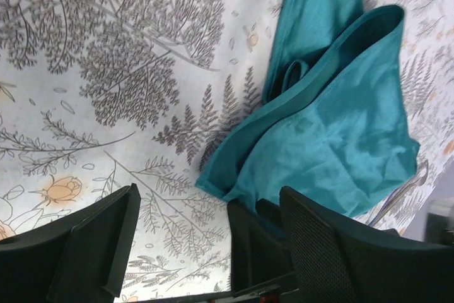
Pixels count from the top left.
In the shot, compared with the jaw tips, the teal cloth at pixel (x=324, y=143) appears higher.
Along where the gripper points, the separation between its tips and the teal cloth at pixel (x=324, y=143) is 10.9 centimeters.
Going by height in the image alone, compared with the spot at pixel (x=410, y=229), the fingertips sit higher.
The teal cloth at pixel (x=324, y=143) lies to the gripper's right.
